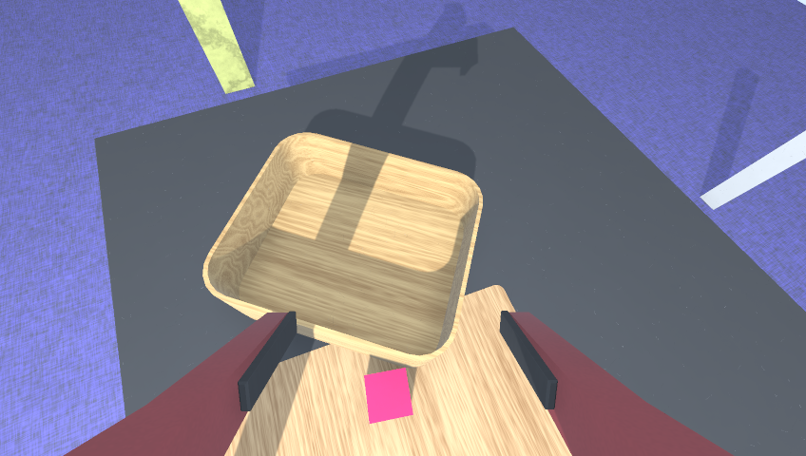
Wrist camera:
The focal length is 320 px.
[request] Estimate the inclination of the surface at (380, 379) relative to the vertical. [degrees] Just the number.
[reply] 90
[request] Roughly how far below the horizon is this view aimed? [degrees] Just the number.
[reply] 62
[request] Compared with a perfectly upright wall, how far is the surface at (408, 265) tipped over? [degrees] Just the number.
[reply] 90
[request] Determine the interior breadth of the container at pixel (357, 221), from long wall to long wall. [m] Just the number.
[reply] 0.252
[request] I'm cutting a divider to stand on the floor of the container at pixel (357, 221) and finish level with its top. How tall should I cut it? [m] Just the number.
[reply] 0.094
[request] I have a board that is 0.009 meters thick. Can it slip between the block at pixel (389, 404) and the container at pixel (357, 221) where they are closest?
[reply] no
